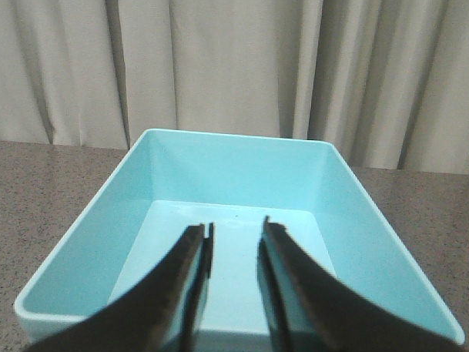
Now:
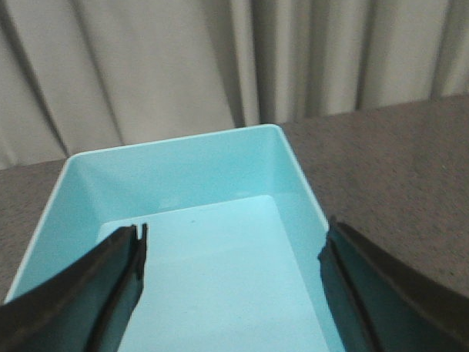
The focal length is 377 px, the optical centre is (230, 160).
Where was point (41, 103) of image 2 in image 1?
[123, 95]
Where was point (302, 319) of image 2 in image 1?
hidden
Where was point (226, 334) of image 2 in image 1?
[257, 306]
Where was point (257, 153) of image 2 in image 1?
[308, 168]
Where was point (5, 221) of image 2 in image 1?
[66, 182]
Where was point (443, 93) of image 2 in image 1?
out of view
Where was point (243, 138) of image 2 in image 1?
[297, 149]
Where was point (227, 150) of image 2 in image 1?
[282, 158]
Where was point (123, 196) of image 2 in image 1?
[179, 178]
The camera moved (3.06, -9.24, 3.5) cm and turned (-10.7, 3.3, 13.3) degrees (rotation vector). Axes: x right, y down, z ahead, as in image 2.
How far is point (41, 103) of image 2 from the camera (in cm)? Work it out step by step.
Same point in image 1: (123, 95)
Lens distortion: small
Without the rotation = (123, 95) rotated by (10.7, -3.3, -13.3) degrees = (72, 49)
Disparity in y = 49 - 103 = -54 px
Pixels from centre = 49 - 160 = -111 px
Depth = (focal length × move down - pixels from centre × move ahead) / disparity = (377 × (-9.24) - (-111) × 3.5) / (-54) = (-3483.48 - (-388.5)) / (-54) = -3094.98 / (-54) = 57.3 cm
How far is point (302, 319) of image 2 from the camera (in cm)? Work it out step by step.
Same point in image 1: hidden, so can't triangulate
Depth by eye ≈ 33.9 cm
